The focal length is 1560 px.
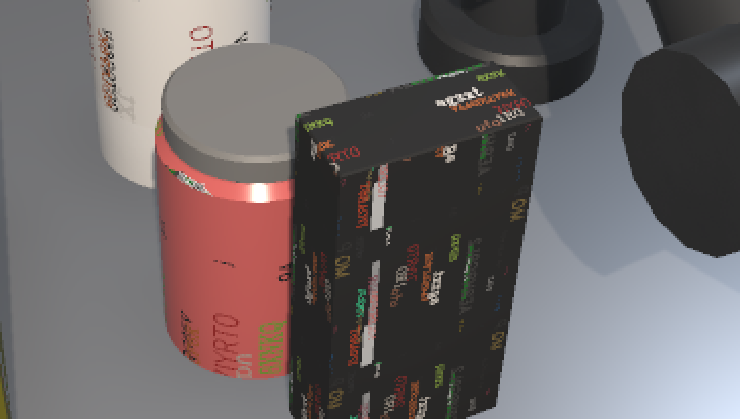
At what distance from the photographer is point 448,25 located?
0.852m

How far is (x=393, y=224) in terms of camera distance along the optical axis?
0.587 meters

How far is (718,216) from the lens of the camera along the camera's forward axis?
1.798 feet

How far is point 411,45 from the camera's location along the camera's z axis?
89.5 centimetres

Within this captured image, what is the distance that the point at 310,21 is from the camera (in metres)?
0.906

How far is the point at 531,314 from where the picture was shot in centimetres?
74.6

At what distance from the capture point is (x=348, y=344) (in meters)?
0.622

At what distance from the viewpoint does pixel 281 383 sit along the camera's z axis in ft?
2.325

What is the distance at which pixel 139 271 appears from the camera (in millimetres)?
755

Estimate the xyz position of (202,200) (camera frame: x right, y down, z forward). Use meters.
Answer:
(-0.067, -0.004, 0.633)
